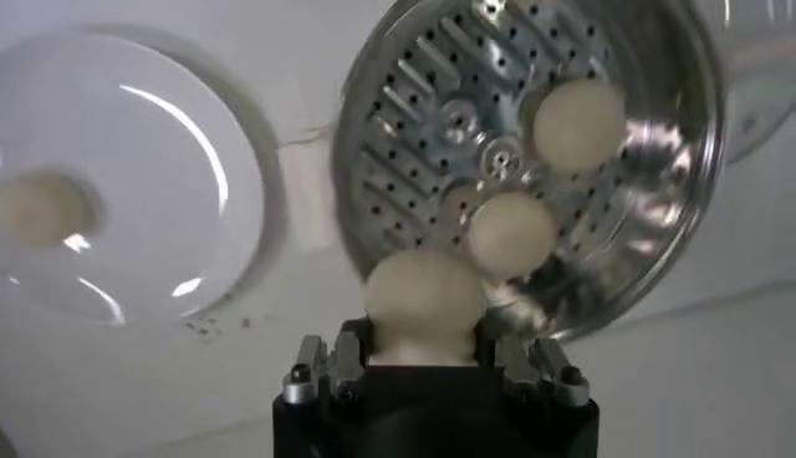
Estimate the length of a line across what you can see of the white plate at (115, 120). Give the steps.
Physical size ≈ 32.1 cm
Opposite edges: (132, 42), (132, 320)
Size in the image = 320 - 42 = 278 px
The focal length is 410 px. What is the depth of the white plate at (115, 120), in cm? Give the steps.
Distance from the camera = focal length * physical size / size in the image = 410 * 32.1 / 278 = 47.3 cm
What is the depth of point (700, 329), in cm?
60.3
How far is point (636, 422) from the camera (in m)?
0.62
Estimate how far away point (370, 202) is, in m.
0.36
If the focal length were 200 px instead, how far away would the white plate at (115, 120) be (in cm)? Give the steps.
Distance from the camera = focal length * physical size / size in the image = 200 * 32.1 / 278 = 23.1 cm
